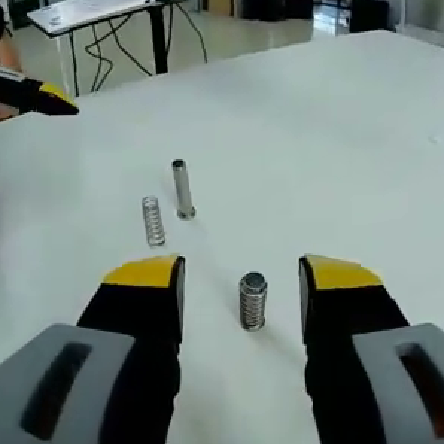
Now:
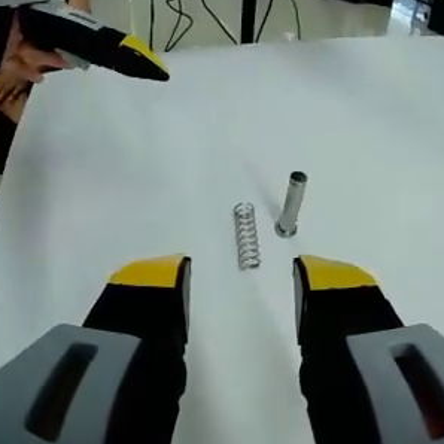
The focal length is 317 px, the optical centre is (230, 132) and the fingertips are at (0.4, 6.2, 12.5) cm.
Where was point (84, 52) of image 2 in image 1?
[13, 101]
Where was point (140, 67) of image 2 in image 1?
[56, 106]
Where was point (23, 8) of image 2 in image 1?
out of view
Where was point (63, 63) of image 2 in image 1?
out of view
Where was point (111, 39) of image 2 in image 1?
[32, 88]
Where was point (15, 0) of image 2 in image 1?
out of view
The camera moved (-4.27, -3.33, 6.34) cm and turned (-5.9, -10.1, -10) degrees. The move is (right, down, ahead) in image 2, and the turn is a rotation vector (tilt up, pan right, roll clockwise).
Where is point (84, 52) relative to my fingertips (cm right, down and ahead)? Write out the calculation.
In image 1: (13, 101)
Lens distortion: too large to triangulate
Estimated depth ≈ 22.1 cm
Right of the camera ≈ -11.3 cm
Down from the camera ≈ -6.2 cm
From the fingertips = (right, down, depth) - fingertips = (-11.3, -6.2, 22.1) - (0.4, 6.2, 12.5) = (-11.7, -12.4, 9.6) cm
Is that point where the fingertips would close? no
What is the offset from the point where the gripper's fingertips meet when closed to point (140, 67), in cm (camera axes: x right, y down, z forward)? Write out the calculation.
In image 1: (56, 106)
Lens distortion: too large to triangulate
Estimated depth ≈ 22.4 cm
Right of the camera ≈ -6.6 cm
Down from the camera ≈ -4.8 cm
From the fingertips = (right, down, depth) - fingertips = (-6.6, -4.8, 22.4) - (0.4, 6.2, 12.5) = (-7.0, -11.0, 9.9) cm
Is that point where the fingertips would close? no
